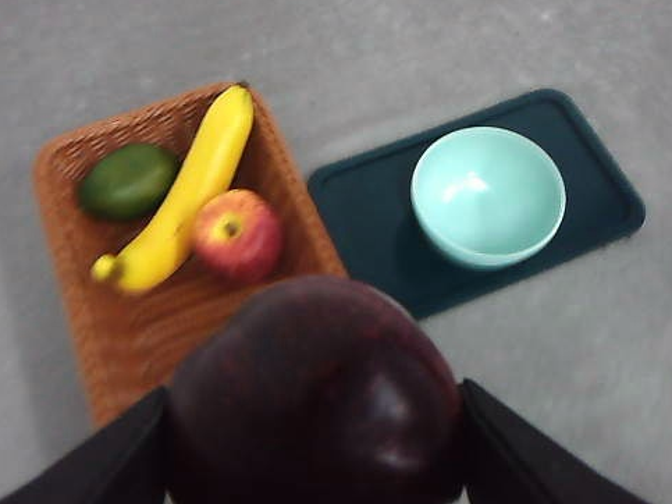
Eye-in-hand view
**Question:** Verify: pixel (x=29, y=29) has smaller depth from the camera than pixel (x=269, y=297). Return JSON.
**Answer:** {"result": false}

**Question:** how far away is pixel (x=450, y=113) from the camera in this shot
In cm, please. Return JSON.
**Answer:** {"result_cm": 62.1}

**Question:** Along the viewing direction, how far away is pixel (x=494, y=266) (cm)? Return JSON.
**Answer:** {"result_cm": 51.5}

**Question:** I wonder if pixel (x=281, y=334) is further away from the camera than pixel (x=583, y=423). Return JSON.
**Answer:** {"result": false}

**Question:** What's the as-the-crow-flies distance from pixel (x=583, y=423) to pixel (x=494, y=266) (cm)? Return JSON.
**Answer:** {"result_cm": 13.6}

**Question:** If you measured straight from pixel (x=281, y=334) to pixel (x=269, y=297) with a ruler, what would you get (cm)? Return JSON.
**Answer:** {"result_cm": 1.3}

